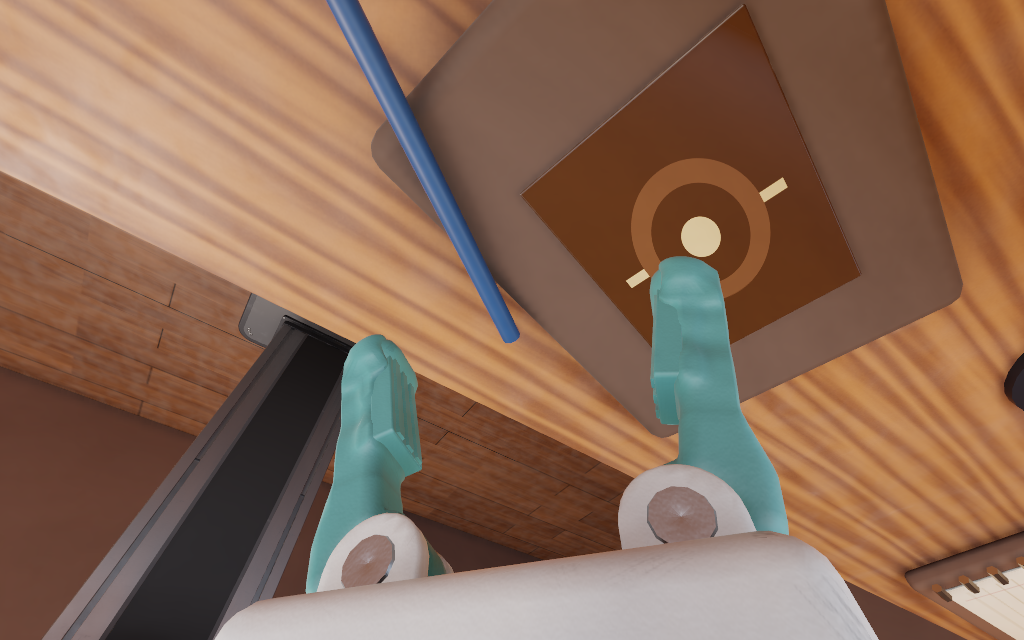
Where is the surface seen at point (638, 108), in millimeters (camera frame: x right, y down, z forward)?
(69, -115, 226)

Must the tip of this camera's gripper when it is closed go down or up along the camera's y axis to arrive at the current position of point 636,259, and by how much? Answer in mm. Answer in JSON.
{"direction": "up", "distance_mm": 43}

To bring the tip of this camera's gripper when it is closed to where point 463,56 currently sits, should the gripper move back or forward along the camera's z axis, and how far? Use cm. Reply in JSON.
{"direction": "forward", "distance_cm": 9.3}

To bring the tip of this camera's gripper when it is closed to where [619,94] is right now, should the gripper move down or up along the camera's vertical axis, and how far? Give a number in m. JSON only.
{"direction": "up", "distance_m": 0.124}

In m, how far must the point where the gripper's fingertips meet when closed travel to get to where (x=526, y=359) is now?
0.261

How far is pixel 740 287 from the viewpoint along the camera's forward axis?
29.1 cm

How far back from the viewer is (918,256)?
0.919ft

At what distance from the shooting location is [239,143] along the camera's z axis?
0.896 feet

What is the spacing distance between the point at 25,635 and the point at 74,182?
1527 mm

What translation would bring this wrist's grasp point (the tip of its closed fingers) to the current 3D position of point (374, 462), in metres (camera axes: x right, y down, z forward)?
(-0.033, 0.029, -0.033)

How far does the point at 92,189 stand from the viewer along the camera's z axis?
291 mm

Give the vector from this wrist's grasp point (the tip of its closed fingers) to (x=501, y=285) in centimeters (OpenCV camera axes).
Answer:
(-1.1, -2.7, 17.8)

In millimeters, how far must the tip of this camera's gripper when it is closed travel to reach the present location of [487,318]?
233

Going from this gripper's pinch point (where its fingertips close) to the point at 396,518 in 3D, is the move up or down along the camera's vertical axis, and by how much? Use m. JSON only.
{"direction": "down", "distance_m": 0.033}

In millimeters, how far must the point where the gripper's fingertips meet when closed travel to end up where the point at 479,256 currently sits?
155

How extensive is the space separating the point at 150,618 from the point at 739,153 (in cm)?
81.1

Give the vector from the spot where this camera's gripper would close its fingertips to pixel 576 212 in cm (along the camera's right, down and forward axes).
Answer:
(3.7, -6.9, 13.7)

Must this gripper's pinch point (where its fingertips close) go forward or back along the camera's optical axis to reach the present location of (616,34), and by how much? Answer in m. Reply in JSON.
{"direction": "forward", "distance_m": 0.086}

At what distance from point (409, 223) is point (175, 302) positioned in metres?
1.326

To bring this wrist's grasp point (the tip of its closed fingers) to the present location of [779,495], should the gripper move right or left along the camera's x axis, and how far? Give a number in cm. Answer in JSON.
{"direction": "right", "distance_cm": 3.6}
